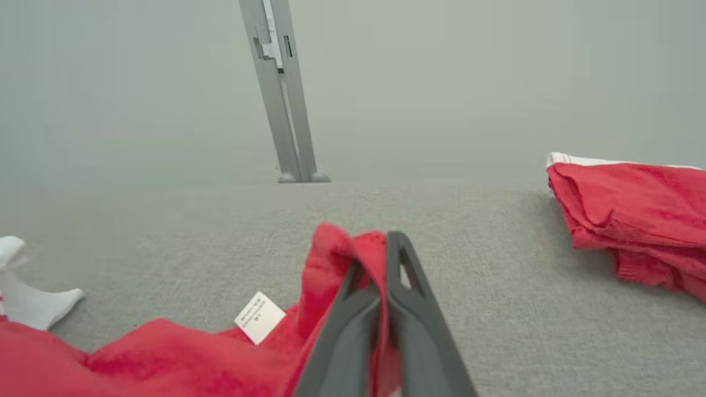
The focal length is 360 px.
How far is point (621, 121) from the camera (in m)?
0.658
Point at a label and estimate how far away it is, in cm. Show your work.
Location: (260, 316)
Edges: (245, 333), (272, 302)
Span in the image = √((272 − 245)² + (333 − 302)²) = 41 px
Physical span ≈ 2.7 cm
Distance from the camera = focal length × physical span / span in the image = 360 × 2.7 / 41 = 23.7 cm
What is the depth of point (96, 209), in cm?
41.7
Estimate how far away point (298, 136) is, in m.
0.722
